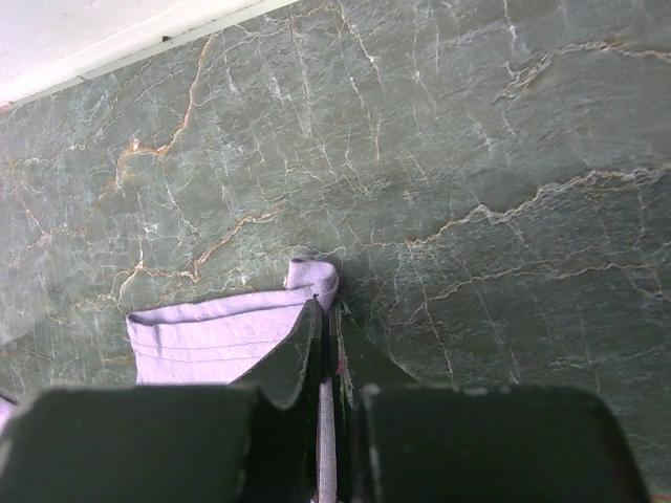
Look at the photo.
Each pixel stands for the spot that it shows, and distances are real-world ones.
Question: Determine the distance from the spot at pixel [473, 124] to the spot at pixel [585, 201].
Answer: 38 mm

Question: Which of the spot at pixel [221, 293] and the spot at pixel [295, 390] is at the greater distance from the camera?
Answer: the spot at pixel [221, 293]

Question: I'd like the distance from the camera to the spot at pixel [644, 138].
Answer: 99 mm

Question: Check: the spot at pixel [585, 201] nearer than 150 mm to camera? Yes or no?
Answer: yes

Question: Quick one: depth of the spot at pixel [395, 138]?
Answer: 136 mm

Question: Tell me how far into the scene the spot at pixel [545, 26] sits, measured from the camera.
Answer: 109 mm

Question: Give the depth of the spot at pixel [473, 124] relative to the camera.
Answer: 122 mm

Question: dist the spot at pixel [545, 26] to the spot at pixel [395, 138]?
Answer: 51 mm

